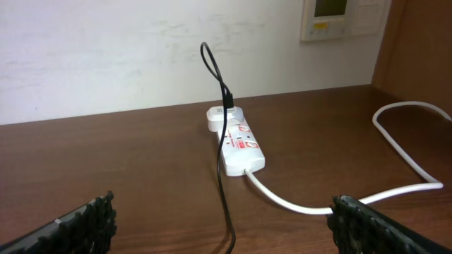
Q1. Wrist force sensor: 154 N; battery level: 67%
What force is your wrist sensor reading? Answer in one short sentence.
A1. My wrist force sensor reads 154 N.

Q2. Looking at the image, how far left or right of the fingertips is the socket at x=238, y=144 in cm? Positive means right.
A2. 2.3

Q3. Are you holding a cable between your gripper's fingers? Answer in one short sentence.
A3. No, there's nothing between my fingers.

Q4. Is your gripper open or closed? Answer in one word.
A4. Open

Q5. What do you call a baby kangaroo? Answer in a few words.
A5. A joey

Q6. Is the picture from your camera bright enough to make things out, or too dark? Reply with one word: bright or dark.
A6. Bright

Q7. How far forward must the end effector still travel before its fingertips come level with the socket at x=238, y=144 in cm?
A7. 27.1

